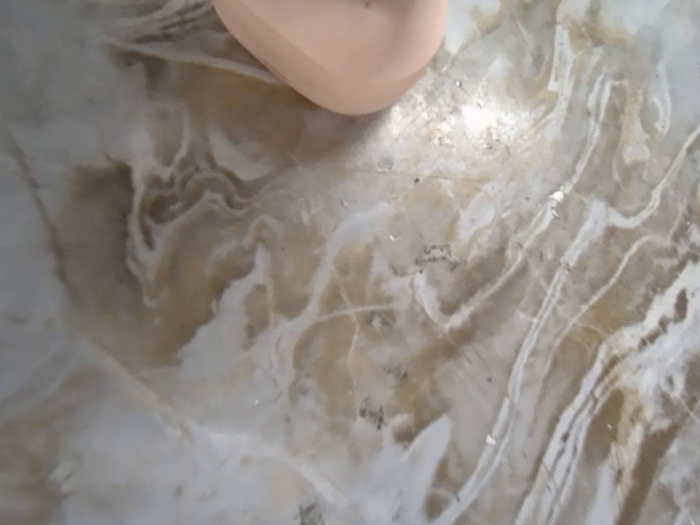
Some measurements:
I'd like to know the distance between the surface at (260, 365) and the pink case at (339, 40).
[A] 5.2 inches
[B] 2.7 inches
B
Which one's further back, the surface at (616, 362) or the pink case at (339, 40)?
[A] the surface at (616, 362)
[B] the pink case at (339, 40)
A
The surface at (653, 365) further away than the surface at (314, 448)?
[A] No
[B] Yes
B
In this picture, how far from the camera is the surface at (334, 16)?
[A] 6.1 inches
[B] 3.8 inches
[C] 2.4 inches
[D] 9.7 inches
B
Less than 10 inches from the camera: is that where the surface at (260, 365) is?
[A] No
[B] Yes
B
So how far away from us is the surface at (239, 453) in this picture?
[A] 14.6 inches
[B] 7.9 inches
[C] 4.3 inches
C
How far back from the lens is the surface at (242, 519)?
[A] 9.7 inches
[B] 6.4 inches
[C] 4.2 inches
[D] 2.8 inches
C
